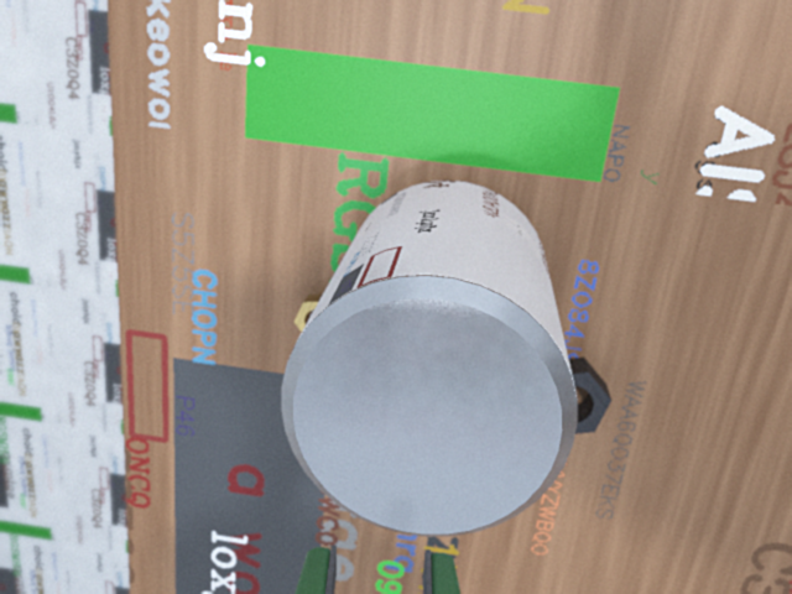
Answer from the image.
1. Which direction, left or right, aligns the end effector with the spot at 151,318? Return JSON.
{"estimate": "left"}
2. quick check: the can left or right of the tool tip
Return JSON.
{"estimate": "right"}
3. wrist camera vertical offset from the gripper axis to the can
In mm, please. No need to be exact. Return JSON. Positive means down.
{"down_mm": -15}
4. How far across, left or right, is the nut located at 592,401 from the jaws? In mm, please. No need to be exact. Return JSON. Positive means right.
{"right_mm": 76}
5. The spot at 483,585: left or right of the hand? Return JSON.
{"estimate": "right"}
